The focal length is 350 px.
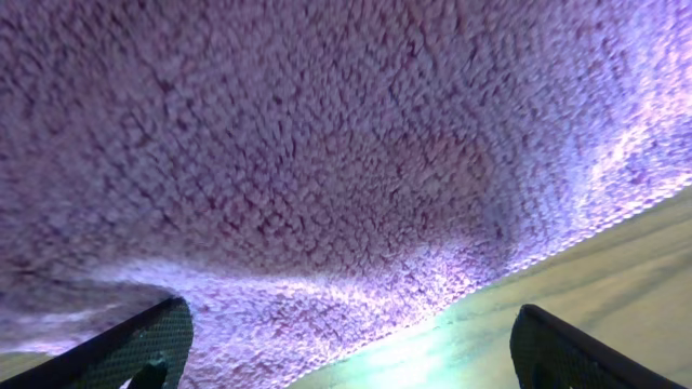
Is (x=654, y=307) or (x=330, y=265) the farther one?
(x=654, y=307)

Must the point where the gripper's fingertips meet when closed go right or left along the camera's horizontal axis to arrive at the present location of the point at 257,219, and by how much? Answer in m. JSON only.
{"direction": "left", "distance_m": 0.021}

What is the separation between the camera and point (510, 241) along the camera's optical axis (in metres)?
0.099

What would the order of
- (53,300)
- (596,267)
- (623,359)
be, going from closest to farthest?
(623,359) → (53,300) → (596,267)

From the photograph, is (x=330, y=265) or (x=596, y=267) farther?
(x=596, y=267)

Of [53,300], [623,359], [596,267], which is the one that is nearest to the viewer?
[623,359]

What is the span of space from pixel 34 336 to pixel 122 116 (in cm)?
6.9

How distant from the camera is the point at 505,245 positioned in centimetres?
10.0

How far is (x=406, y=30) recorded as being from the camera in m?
0.070

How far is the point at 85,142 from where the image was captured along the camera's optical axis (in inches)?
2.79

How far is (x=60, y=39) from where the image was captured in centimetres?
6.3

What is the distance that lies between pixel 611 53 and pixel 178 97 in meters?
0.093

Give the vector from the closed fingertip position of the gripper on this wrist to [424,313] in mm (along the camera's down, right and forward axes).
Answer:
(3, 25, 14)

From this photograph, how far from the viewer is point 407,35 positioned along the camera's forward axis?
7.1 centimetres

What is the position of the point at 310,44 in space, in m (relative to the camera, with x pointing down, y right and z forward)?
(-0.030, -0.007, 0.069)

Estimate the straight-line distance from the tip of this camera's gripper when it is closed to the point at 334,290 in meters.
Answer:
0.008

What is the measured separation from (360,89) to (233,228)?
44 mm

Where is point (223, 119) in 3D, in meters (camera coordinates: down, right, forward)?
(-0.016, -0.026, 0.073)

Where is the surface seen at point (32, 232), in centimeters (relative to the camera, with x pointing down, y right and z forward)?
(0.8, -7.1, 7.8)

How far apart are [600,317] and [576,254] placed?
3.6 cm

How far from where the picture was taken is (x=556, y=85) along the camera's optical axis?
0.079 metres

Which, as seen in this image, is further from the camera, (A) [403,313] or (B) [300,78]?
(A) [403,313]

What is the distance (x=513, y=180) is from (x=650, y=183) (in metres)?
0.043

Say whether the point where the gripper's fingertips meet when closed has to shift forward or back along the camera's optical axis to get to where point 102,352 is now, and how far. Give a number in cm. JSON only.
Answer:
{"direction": "back", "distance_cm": 3.1}

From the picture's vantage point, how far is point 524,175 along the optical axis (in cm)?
9.0

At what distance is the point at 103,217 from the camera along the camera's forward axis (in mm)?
78

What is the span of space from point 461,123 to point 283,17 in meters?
0.045
